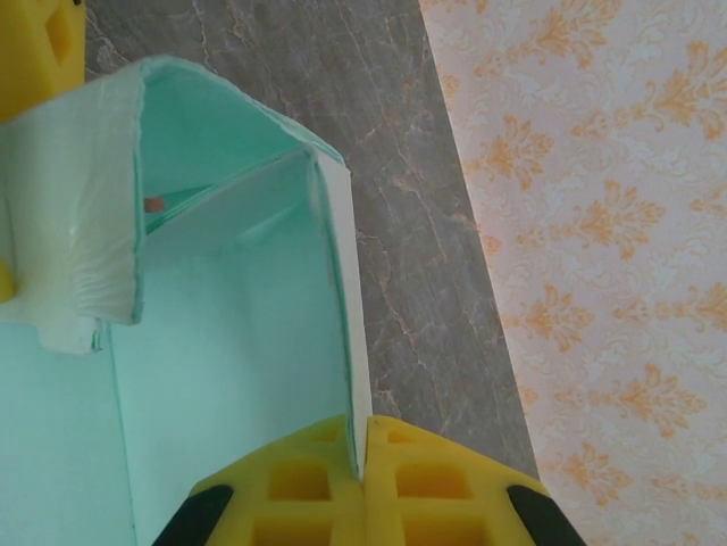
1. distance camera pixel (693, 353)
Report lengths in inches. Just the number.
12.4
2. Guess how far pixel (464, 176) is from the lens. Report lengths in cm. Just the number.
37.7
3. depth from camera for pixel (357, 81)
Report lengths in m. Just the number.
0.284
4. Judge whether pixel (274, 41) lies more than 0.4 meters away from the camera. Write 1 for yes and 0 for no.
0
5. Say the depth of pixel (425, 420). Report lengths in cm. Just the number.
28.8
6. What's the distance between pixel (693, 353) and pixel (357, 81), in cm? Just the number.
30.2
